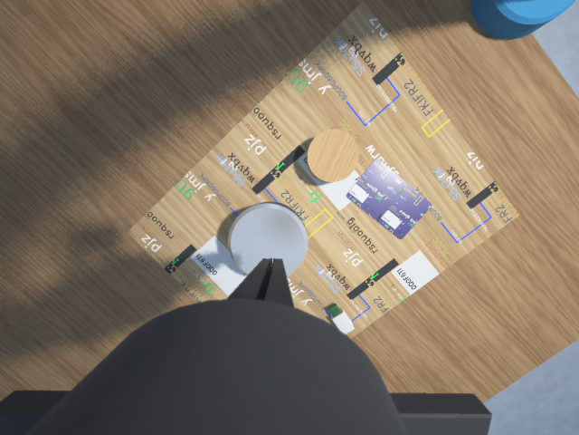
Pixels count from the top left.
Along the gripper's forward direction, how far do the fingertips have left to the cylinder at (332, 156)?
7.1cm
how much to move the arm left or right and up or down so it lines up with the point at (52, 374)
left 32.3cm / down 20.7cm
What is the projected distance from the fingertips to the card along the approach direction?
8.7cm
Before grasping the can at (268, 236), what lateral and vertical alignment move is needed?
left 0.9cm / up 0.6cm
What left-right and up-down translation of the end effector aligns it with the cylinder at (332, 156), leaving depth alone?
right 5.8cm / up 8.8cm
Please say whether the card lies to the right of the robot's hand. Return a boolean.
true
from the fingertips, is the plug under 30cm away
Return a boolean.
true
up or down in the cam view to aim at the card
up
